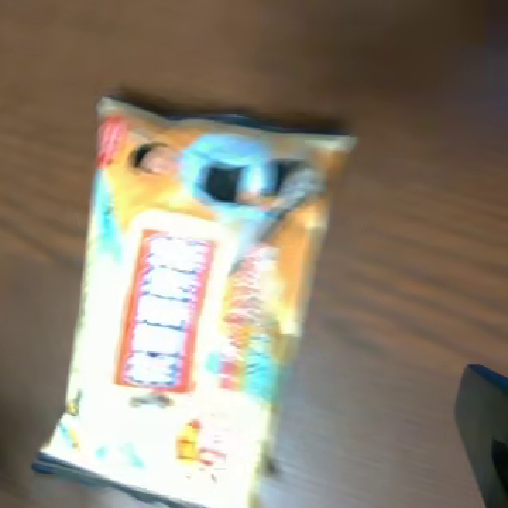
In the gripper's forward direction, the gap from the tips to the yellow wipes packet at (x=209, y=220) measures 13.5 centimetres.
